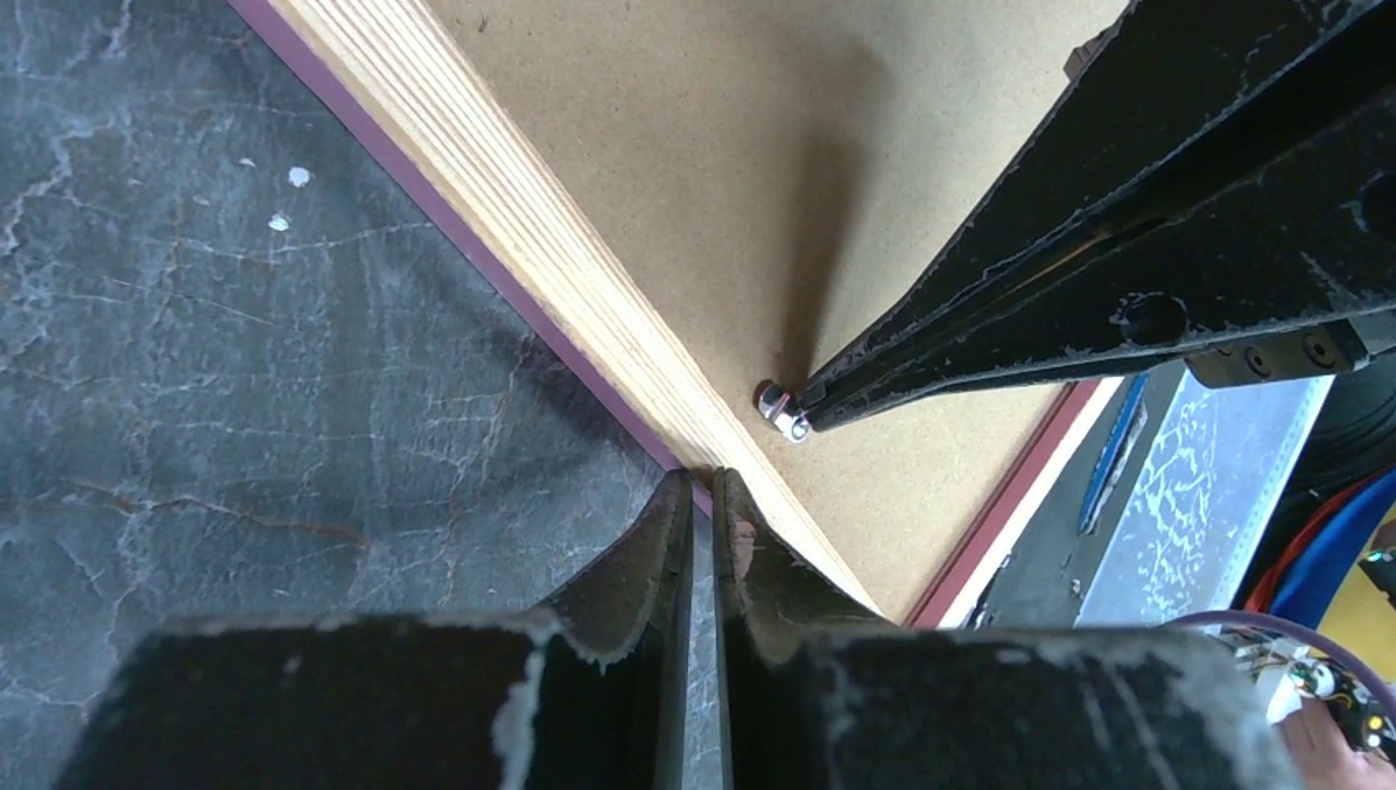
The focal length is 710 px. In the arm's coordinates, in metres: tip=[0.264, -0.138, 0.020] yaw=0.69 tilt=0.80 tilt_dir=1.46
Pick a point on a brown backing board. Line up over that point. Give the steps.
Brown backing board: pixel (777, 140)
Where the gripper would land: (656, 457)
Error right in the image: about 0.027 m
Error up in the image: about 0.067 m
Image right, in the arm's axes = (cos(yaw), sin(yaw)) = (cos(0.69), sin(0.69)) = (0.771, 0.637)
Image up, in the arm's axes = (-sin(yaw), cos(yaw)) = (-0.637, 0.771)
Move = error right * image right + error up * image up = 0.027 * (0.771, 0.637) + 0.067 * (-0.637, 0.771) = (-0.022, 0.069) m
Goal = tip + move = (0.264, -0.138) + (-0.022, 0.069) = (0.242, -0.069) m
Distance to move = sqrt((-0.022)^2 + 0.069^2) = 0.072 m
Lined up before the move (within 0.02 m)? 0.072 >= 0.02, so no
